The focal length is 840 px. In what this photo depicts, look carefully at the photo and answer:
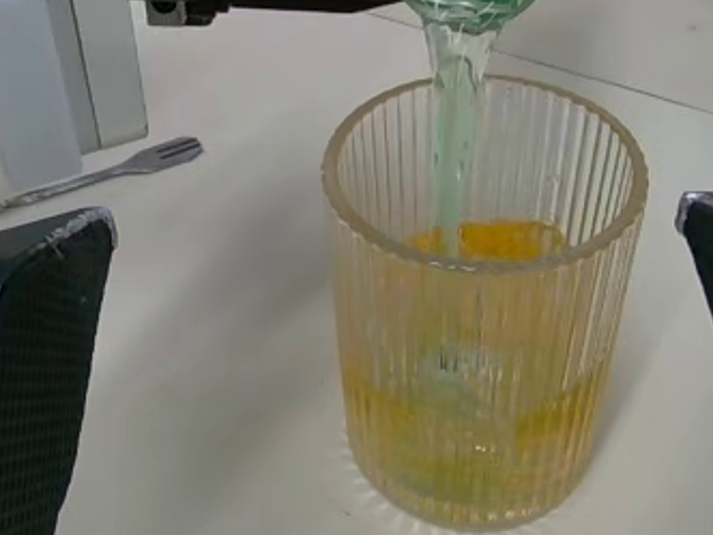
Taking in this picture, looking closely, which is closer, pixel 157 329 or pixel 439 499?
pixel 439 499

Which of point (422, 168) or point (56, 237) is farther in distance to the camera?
point (422, 168)

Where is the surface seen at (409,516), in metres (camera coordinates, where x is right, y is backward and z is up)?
(0.013, -0.223, -0.062)

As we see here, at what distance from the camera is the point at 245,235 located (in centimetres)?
29.3

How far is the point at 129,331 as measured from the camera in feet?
0.87

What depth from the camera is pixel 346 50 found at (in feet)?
1.24

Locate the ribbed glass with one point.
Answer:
(484, 306)

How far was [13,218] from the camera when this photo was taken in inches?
11.99

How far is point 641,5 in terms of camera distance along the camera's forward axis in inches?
15.70

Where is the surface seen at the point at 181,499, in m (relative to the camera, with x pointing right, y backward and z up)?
(-0.046, -0.226, -0.060)

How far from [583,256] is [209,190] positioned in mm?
184

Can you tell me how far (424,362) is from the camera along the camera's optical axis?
179 millimetres

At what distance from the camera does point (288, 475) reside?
231 mm

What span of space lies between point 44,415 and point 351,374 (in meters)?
0.13

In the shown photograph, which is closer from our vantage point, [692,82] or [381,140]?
[381,140]

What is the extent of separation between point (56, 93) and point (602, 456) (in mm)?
166

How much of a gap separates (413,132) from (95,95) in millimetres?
77

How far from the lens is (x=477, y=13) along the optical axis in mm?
177
